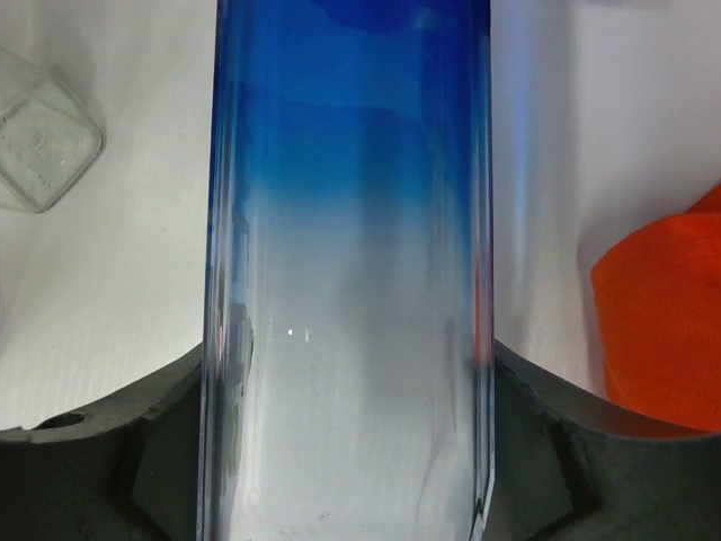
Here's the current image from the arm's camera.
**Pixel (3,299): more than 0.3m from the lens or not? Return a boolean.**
false

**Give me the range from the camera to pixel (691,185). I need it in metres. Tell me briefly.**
Pixel (691,185) is at a depth of 0.181m.

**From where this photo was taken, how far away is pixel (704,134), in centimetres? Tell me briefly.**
In camera coordinates, pixel (704,134) has a depth of 18.1cm.

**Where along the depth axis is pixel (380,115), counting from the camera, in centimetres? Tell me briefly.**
Pixel (380,115) has a depth from the camera of 11.0cm.

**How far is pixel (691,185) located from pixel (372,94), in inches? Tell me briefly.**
Pixel (691,185) and pixel (372,94) are 5.5in apart.

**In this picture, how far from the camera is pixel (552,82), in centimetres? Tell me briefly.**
The distance between the lens and pixel (552,82) is 19.1cm.

